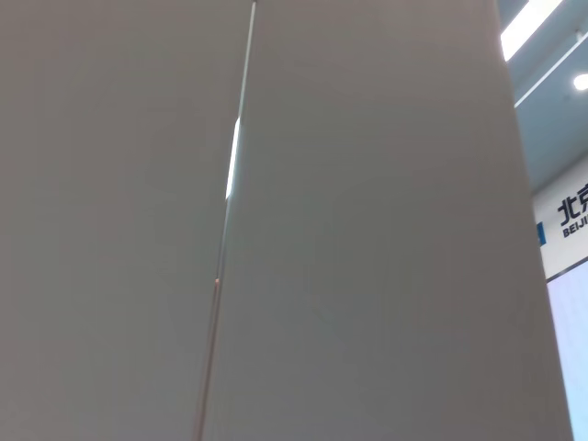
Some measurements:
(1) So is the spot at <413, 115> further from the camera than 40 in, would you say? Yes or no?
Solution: no
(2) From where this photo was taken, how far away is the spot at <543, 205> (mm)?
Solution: 6345 mm
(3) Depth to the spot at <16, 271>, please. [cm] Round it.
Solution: 48 cm
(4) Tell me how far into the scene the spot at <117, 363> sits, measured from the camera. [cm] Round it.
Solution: 48 cm
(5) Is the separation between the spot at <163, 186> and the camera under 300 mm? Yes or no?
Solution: no
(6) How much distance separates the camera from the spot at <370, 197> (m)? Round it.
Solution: 0.67 m
